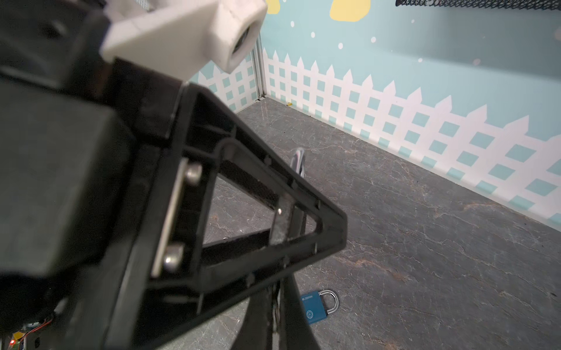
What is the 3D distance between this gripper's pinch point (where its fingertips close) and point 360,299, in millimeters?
316

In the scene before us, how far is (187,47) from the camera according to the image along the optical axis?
8.9cm

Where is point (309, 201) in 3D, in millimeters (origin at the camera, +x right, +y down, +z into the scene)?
(14, 13, 83)

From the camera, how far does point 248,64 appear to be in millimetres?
786

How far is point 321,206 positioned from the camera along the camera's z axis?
84 millimetres

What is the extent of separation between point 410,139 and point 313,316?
476mm

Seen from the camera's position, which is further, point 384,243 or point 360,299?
point 384,243

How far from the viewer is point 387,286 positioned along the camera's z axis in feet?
1.105

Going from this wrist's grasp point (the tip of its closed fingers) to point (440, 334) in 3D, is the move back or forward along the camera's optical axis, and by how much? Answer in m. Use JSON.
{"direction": "forward", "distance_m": 0.196}

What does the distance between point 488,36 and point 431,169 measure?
29.1 centimetres

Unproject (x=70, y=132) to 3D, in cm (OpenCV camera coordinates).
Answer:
(-3.5, -0.5, 3.3)

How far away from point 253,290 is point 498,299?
0.469m

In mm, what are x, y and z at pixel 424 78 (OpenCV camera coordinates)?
(336, -188, 442)

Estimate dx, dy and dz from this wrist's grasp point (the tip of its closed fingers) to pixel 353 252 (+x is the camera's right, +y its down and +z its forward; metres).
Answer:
(0.151, 0.104, 0.284)

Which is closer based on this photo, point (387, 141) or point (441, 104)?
point (441, 104)

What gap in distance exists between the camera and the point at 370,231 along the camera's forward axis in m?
0.403

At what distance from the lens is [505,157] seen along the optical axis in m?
0.411

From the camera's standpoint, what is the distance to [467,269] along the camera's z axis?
1.126 ft

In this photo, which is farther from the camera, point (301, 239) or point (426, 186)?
point (426, 186)

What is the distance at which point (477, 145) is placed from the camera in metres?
0.434

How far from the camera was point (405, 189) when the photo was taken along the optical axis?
0.461m

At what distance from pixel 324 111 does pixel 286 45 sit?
0.247 metres

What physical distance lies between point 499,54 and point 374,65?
219 millimetres

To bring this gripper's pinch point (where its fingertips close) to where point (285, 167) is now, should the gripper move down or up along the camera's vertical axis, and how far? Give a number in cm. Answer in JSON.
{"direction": "up", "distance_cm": 5.0}

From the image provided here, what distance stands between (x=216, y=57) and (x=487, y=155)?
0.594m

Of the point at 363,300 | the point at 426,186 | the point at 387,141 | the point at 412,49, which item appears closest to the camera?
the point at 363,300

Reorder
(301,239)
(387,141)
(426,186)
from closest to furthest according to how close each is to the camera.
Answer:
(301,239), (426,186), (387,141)
